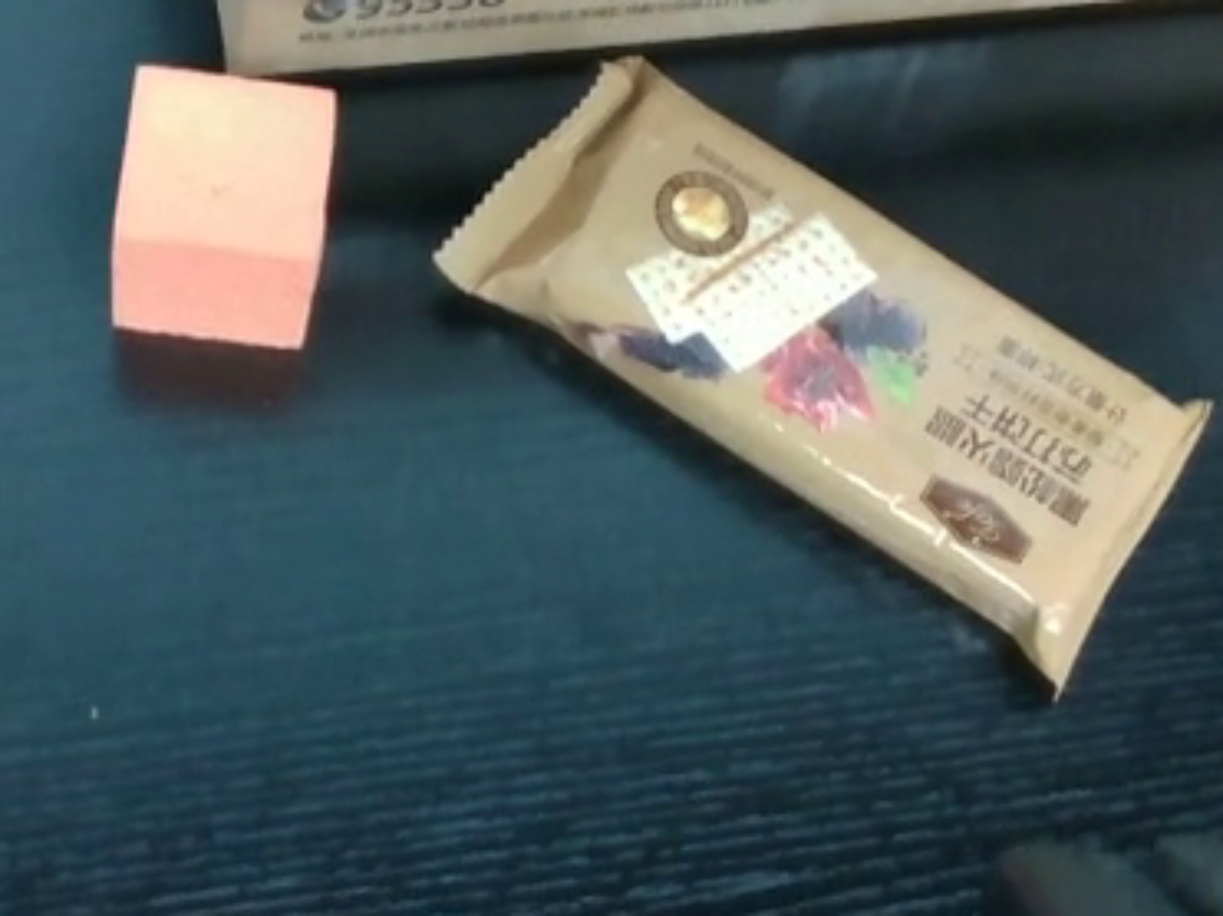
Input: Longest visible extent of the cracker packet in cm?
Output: Maybe 13.0 centimeters.
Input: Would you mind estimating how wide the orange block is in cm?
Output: About 3.5 centimeters, judging by the image.
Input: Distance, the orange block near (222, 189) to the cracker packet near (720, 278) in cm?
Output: ~9.4 centimeters
